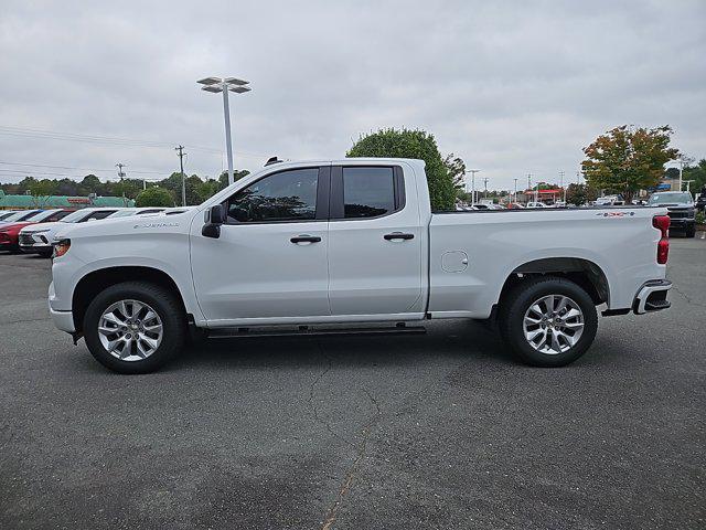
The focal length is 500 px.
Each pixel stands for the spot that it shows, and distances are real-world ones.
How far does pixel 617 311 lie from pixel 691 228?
20.4 metres

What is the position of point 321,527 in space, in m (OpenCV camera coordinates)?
(-0.16, 1.32, 2.54)

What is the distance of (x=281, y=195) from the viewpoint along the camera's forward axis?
4.89 meters

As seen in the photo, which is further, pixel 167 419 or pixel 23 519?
pixel 167 419

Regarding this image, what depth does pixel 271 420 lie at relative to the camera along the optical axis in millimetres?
3797

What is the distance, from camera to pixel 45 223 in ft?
57.2

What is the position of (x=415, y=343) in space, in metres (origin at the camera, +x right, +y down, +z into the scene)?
(0.72, 0.91, 5.84)

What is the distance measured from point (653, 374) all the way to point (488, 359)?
4.88 feet

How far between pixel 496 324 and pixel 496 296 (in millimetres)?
394

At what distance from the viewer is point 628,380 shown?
454cm

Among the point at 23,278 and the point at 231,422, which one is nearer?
the point at 231,422

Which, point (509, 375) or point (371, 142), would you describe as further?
point (371, 142)

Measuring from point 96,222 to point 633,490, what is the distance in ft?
16.0

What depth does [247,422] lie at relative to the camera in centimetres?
377

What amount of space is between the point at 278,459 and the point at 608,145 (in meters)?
34.1

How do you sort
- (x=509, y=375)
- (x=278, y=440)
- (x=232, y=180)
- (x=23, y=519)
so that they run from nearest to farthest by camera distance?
1. (x=23, y=519)
2. (x=278, y=440)
3. (x=509, y=375)
4. (x=232, y=180)

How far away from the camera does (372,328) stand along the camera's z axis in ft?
16.3

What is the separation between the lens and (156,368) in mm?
4848

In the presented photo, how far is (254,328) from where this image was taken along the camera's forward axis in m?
5.16

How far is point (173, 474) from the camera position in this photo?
3.07 m

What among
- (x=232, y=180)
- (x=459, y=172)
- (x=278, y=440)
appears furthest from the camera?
(x=459, y=172)

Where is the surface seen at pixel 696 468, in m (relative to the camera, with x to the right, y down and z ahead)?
(2.06, 1.22, 3.03)

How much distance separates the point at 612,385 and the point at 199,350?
4208mm
